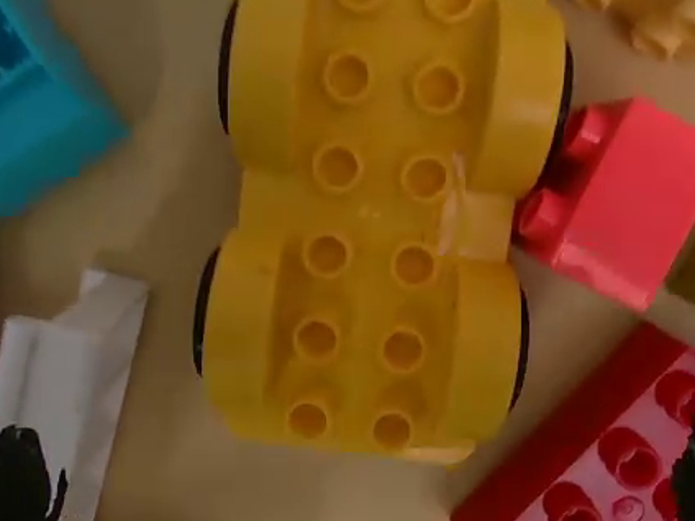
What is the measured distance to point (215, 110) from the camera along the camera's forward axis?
0.459 ft

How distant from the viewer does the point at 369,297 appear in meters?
0.124

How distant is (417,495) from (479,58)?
0.101m

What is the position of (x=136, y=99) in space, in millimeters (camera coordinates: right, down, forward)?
(-46, -36, 140)

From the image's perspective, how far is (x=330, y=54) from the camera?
11.6cm

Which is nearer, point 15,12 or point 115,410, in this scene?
point 15,12

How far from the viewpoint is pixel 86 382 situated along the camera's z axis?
12.0 centimetres

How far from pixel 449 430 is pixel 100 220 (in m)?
0.089

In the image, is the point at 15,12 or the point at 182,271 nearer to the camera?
the point at 15,12

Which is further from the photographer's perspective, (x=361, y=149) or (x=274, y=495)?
(x=274, y=495)

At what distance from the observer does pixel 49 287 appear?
0.485 ft

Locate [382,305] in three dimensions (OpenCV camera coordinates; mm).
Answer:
(7, 9, 124)

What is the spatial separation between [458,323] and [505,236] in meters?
0.019

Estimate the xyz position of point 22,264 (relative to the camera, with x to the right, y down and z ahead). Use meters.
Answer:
(-0.075, 0.001, 0.147)

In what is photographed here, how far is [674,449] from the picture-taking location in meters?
0.130

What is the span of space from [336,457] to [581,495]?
0.055 meters

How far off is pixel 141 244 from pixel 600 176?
0.098 m

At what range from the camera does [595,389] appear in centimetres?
14.3

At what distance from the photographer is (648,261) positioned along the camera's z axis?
11.4 cm

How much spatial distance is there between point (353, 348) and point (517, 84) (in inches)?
2.27

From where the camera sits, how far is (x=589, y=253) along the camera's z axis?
11.5 cm
